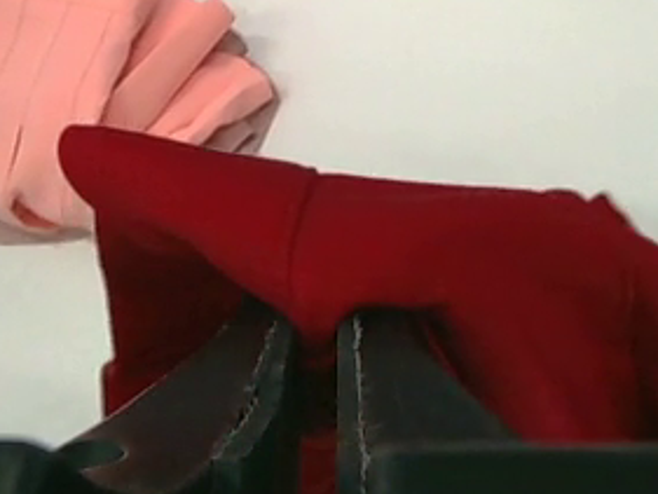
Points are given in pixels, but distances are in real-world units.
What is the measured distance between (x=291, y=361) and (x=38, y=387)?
0.600m

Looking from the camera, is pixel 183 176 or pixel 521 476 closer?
pixel 521 476

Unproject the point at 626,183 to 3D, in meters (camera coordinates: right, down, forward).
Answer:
(0.183, -0.039, 0.562)

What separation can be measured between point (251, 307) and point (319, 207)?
1.8 centimetres

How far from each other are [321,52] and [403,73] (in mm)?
71

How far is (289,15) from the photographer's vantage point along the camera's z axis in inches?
27.98

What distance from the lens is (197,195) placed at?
0.430 feet

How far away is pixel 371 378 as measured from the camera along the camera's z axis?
0.311 feet

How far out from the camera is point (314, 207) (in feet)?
0.420

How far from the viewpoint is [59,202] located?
0.646 m

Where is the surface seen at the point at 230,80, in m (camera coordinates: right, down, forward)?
(-0.071, -0.120, 0.663)

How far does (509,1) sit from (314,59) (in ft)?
0.489

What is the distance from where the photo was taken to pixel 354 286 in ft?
0.394

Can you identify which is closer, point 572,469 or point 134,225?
point 572,469

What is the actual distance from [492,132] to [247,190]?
0.498 meters

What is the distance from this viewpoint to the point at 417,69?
0.648m

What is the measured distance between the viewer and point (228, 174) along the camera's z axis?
13.3 centimetres

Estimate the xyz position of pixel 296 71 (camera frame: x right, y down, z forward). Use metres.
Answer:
(-0.025, -0.132, 0.688)

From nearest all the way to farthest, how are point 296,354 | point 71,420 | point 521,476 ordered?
point 521,476 → point 296,354 → point 71,420

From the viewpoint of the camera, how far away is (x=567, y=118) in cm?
59.3

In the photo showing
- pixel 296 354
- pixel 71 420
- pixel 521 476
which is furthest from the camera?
pixel 71 420

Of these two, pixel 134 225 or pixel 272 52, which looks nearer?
pixel 134 225

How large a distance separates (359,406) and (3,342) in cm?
65.1
